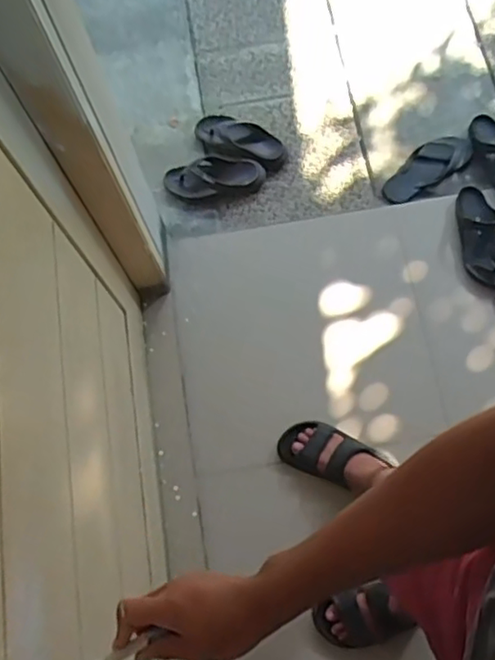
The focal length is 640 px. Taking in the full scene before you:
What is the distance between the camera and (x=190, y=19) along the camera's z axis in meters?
1.96

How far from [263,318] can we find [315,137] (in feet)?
1.80

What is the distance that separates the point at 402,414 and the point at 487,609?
3.330 feet

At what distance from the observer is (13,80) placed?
33.16 inches

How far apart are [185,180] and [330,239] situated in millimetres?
422

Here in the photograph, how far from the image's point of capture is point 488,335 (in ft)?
5.04

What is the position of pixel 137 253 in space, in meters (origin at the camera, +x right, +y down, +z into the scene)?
(-0.232, -0.162, 1.357)

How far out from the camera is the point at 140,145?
5.861 feet

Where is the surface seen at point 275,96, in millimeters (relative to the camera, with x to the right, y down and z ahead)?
(82, -680, 1853)

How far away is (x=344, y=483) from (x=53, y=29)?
3.427 feet

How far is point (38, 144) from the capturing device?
957 millimetres

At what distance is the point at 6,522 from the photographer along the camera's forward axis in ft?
2.08

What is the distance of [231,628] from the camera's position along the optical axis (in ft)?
1.80

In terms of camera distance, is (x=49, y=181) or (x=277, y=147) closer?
(x=49, y=181)

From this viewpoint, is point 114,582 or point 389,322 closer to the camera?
point 114,582

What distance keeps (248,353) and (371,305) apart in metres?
0.33

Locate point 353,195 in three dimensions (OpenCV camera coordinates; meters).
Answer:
(0.286, -0.361, 1.702)

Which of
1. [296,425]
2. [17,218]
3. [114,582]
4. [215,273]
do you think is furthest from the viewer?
[215,273]

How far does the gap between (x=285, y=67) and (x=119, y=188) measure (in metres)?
0.96

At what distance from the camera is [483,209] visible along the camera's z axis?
160.8cm

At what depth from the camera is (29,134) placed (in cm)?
92.5

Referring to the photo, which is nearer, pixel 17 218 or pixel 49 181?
pixel 17 218

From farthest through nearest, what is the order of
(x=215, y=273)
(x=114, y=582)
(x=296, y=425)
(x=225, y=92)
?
1. (x=225, y=92)
2. (x=215, y=273)
3. (x=296, y=425)
4. (x=114, y=582)
